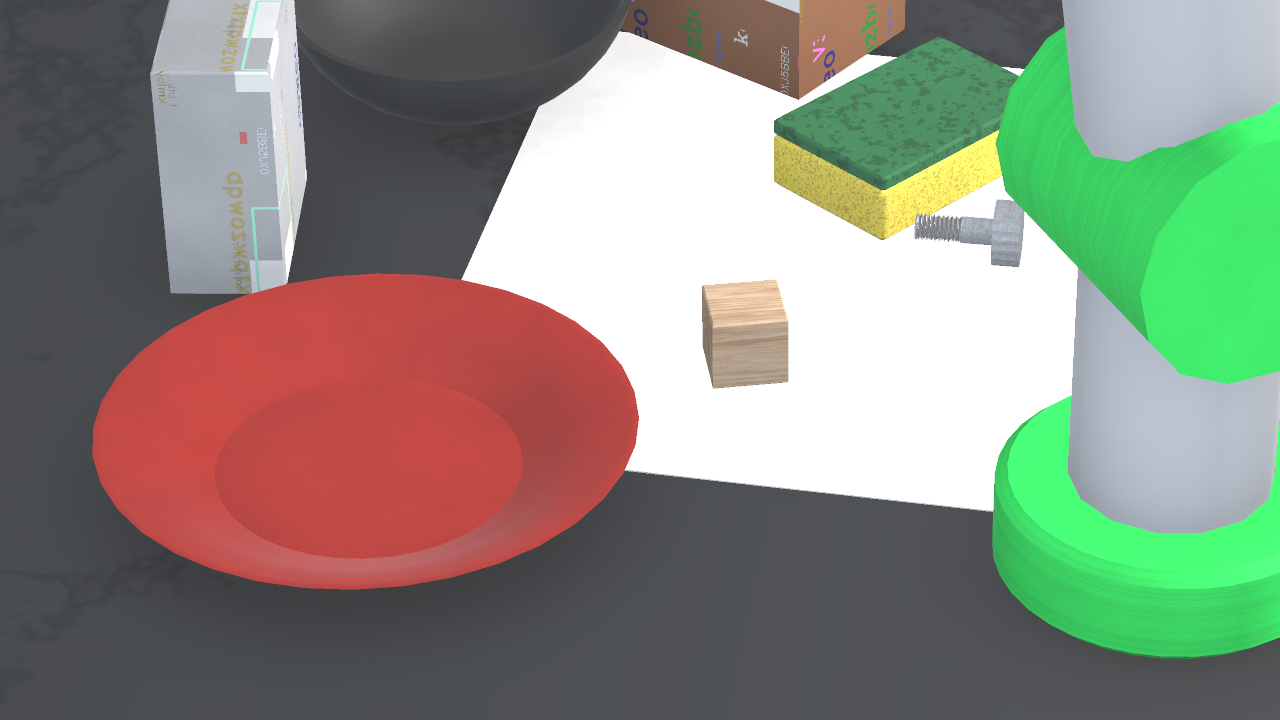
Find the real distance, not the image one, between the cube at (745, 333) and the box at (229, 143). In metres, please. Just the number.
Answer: 0.20
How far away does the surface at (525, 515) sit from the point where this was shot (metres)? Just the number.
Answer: 1.40
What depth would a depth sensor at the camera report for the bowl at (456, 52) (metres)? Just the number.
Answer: 1.66
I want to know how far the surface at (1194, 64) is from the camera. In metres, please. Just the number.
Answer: 1.24
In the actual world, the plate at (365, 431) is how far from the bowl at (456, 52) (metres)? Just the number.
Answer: 0.26
